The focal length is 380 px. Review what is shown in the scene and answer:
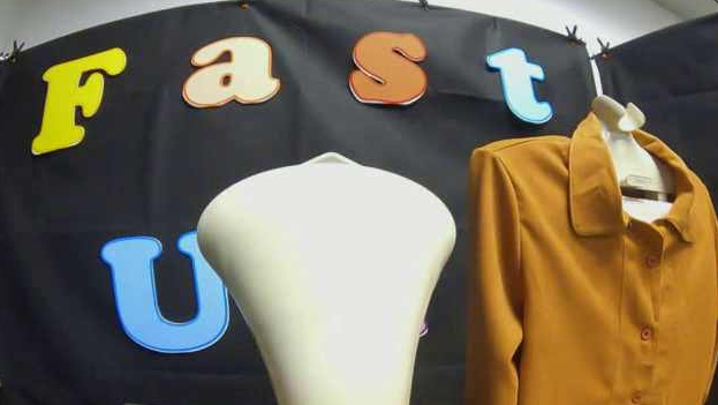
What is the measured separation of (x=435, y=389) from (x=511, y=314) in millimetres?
651

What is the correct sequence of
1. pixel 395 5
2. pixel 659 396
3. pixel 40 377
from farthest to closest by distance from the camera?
pixel 395 5 > pixel 40 377 > pixel 659 396

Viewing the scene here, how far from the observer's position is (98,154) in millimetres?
755

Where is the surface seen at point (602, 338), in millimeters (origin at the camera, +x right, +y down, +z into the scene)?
(262, 150, 315)

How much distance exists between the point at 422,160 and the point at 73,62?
1.023m

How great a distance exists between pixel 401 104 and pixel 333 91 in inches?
6.80

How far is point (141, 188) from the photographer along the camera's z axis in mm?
767

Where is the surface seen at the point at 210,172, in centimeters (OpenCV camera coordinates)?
(-33.1, -8.9, 80.8)

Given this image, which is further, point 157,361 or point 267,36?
point 267,36

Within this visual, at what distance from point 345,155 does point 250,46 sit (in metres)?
0.414

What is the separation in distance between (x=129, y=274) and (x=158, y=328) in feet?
0.517

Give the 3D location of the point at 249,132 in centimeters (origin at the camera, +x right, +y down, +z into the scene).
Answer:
(-24.9, -19.5, 84.1)

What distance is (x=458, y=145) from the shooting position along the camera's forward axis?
956mm

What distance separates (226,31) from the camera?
2.834 ft

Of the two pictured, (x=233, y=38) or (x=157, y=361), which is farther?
(x=233, y=38)

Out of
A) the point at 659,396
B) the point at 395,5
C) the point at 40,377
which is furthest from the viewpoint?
the point at 395,5

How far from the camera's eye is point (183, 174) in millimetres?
793

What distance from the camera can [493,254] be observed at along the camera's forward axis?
341mm

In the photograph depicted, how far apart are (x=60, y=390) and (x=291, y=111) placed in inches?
39.73

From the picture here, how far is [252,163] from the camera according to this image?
0.833 meters

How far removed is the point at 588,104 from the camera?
1.108 m

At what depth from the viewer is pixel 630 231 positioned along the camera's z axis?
33.7 cm
